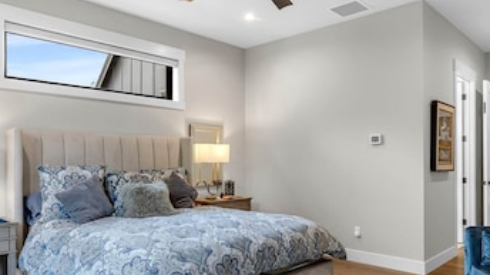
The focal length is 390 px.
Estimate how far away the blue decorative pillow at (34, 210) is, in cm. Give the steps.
Edges: (32, 192), (32, 225)
True span: about 30.3 cm
Span in pixels = 225 - 192 = 33 px
Depth = focal length * true span / span in pixels = 390 * 30.3 / 33 = 358.1 cm
